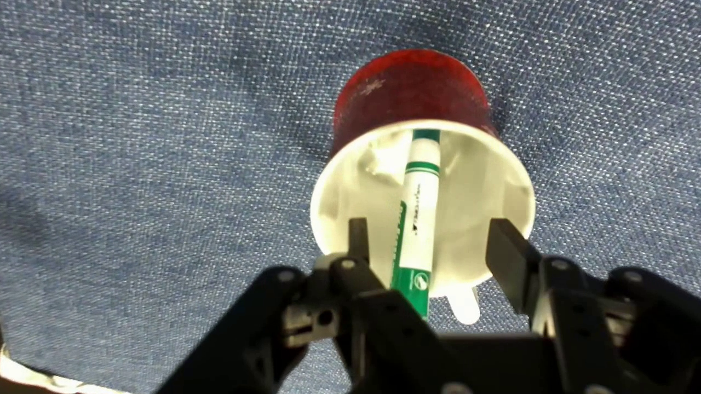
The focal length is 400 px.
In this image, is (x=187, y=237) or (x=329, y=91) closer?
(x=329, y=91)

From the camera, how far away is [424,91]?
16.5 centimetres

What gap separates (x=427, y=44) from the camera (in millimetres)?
209

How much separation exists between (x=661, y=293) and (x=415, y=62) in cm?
13.6

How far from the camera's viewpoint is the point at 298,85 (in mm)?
226

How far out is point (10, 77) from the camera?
23.5cm

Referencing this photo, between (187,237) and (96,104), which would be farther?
(187,237)

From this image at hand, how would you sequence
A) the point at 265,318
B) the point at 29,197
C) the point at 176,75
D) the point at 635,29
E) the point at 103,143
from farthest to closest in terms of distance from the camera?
1. the point at 29,197
2. the point at 103,143
3. the point at 176,75
4. the point at 635,29
5. the point at 265,318

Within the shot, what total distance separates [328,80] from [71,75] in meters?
0.149

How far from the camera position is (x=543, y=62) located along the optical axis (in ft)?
0.693

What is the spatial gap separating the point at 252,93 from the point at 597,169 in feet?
0.698

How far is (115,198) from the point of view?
0.282 m

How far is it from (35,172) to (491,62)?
11.84 inches

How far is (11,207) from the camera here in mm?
293

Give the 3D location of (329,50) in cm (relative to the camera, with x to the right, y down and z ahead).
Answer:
(-1.3, -7.9, 21.3)

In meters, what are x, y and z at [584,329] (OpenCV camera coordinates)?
(0.051, 0.029, 0.089)

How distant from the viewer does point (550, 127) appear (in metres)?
0.233

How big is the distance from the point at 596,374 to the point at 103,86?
10.52 inches

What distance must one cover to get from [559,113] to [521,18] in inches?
2.37

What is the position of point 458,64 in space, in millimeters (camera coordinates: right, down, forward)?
(53, -68, 202)

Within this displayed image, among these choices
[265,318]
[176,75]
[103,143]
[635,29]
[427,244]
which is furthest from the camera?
[103,143]

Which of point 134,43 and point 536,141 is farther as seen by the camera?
point 536,141

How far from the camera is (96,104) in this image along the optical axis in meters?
0.241
